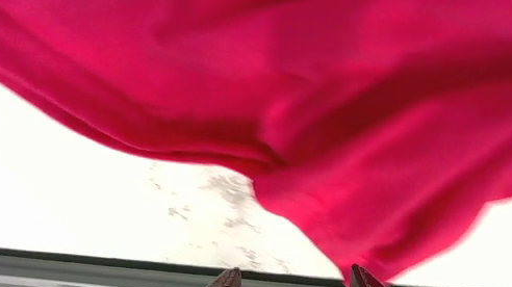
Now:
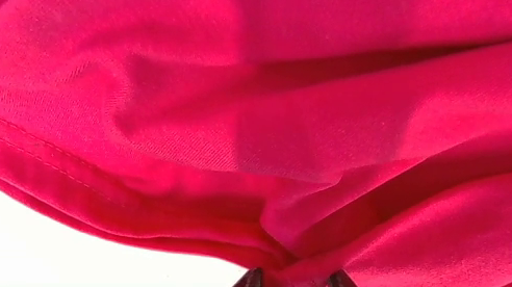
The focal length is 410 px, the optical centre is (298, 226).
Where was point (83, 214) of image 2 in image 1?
[113, 127]
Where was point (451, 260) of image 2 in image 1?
[410, 155]
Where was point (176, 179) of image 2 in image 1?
[191, 100]
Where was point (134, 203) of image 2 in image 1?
[154, 122]
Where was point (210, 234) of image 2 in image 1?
[218, 147]
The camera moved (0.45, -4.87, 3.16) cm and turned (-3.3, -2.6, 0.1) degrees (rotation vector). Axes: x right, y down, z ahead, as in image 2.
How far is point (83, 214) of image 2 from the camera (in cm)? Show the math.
Same point in image 1: (113, 127)
Lens distortion: small
With the camera's turn undone = (113, 127) rotated by (3.3, 2.6, -0.1) degrees = (132, 104)
Parallax in y = 104 - 214 = -110 px
Pixels from centre = 104 - 226 = -122 px
Depth = (focal length * move down - pixels from centre * move ahead) / parallax = (410 * (-4.87) - (-122) * 3.16) / (-110) = (-1996.7 - (-385.52)) / (-110) = -1611.18 / (-110) = 14.6 cm
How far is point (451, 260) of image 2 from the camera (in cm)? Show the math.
Same point in image 1: (410, 155)
Lens distortion: small
With the camera's turn undone = (410, 155) rotated by (3.3, 2.6, -0.1) degrees = (432, 129)
Parallax in y = 129 - 260 = -131 px
Pixels from centre = 129 - 226 = -97 px
Depth = (focal length * move down - pixels from centre * move ahead) / parallax = (410 * (-4.87) - (-97) * 3.16) / (-131) = (-1996.7 - (-306.52)) / (-131) = -1690.18 / (-131) = 12.9 cm
